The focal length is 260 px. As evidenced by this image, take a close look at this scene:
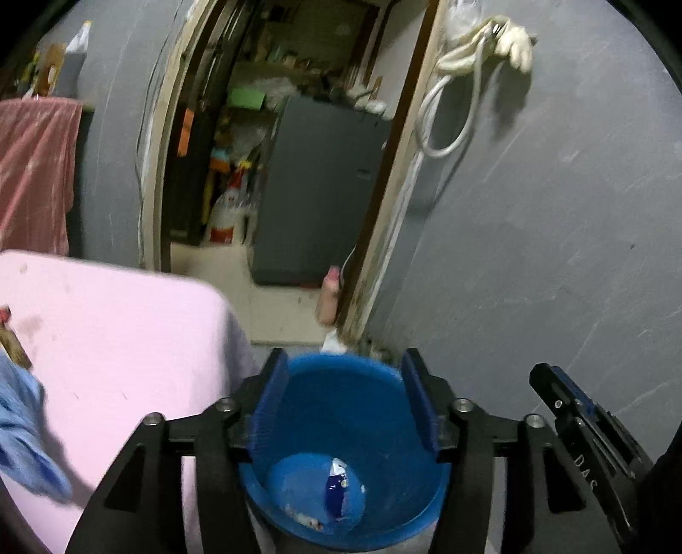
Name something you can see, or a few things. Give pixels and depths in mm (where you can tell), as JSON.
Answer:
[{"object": "pink bottle", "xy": [330, 294], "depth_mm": 1003}, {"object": "open doorway", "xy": [277, 171], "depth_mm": 929}, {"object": "pink-covered table", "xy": [107, 341]}, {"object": "blue plastic bucket", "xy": [384, 396], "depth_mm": 366}, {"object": "blue cloth", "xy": [21, 431]}, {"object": "grey wall", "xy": [554, 235], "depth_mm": 392}]

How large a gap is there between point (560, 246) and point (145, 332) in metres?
0.637

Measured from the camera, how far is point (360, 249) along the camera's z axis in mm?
908

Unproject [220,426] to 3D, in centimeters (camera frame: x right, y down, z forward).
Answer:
(-3.7, 4.2, 6.6)

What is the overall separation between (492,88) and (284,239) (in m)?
0.975

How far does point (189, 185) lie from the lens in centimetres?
118.6

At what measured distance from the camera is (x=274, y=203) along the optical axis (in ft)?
3.253

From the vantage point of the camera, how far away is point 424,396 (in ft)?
0.277

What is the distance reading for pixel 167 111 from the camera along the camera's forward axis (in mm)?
434

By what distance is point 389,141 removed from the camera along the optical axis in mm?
762

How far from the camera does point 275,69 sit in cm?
129.8

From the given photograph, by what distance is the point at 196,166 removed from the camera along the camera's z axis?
1.149 metres

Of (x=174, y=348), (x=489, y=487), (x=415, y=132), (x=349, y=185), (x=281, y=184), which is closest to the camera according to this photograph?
(x=489, y=487)

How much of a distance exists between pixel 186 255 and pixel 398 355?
1186 millimetres

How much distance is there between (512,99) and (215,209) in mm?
1547

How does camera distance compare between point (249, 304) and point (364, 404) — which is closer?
point (364, 404)

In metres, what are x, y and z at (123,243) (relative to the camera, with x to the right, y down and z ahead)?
(-0.619, -0.126, 0.538)

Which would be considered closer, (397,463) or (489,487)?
(489,487)
